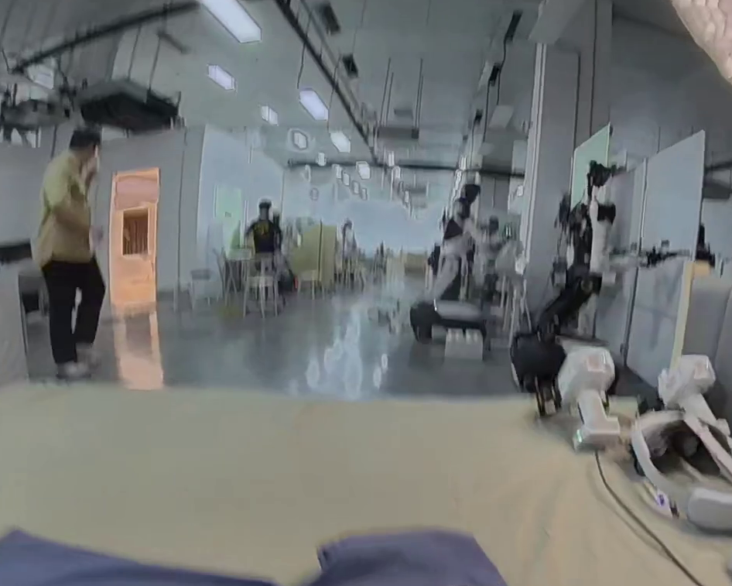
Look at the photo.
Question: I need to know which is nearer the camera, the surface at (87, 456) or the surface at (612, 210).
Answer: The surface at (87, 456).

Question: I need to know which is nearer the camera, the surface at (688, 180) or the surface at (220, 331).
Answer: The surface at (688, 180).

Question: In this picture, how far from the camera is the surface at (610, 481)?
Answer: 55.8 cm.

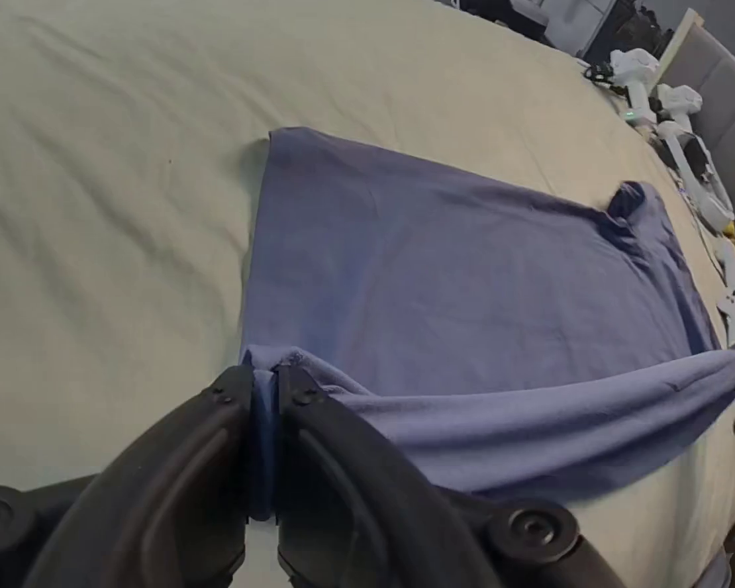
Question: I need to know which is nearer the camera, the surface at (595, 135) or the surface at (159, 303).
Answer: The surface at (159, 303).

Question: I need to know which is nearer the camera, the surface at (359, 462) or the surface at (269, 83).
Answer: The surface at (359, 462).

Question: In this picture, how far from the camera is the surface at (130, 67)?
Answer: 28.1 cm.

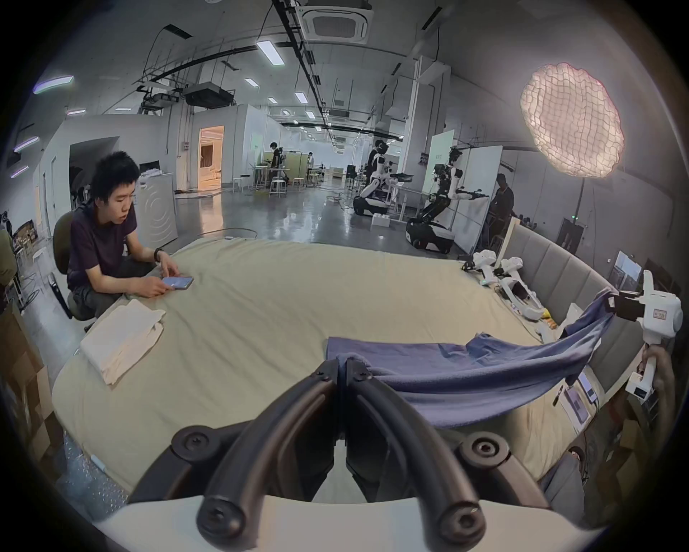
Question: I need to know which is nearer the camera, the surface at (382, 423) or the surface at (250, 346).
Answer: The surface at (382, 423).

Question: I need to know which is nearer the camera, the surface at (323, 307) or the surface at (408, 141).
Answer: The surface at (323, 307).

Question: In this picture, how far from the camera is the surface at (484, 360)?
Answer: 46.7 cm.

